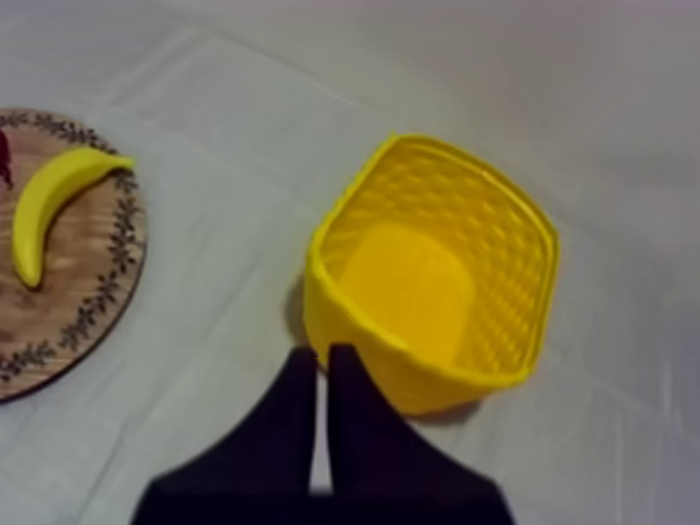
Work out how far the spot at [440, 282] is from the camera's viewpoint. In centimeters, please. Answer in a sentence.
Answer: The spot at [440, 282] sits 51.3 centimeters from the camera.
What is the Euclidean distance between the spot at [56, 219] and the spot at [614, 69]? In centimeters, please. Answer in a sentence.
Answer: The real-world distance between the spot at [56, 219] and the spot at [614, 69] is approximately 58.7 centimeters.
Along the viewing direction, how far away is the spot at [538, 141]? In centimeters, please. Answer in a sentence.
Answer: The distance between the lens and the spot at [538, 141] is 62.0 centimeters.
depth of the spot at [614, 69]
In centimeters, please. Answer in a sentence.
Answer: The spot at [614, 69] sits 53.1 centimeters from the camera.
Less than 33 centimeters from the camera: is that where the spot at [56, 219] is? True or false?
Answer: False
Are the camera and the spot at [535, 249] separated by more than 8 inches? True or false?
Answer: True
